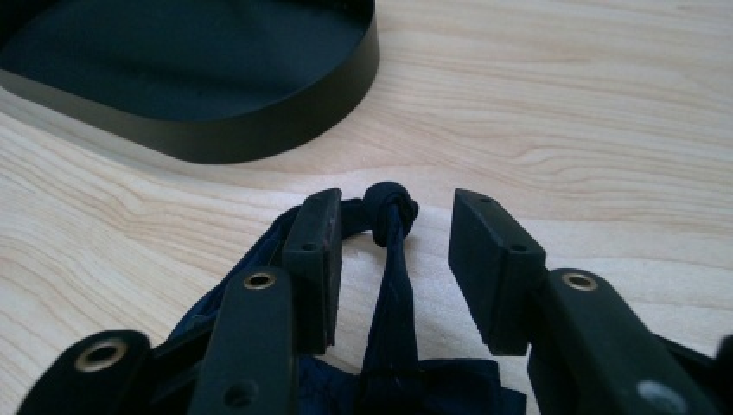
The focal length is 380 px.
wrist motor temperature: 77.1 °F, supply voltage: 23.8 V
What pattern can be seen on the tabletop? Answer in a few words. Light wood grain
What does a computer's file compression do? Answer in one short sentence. It re-encodes data so that a file takes up less storage space.
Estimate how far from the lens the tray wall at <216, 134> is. 167 mm
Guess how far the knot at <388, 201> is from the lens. 117 mm
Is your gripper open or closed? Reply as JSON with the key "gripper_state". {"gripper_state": "open"}
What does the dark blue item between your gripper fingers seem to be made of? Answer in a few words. Fabric
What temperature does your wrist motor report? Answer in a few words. 77.1 °F
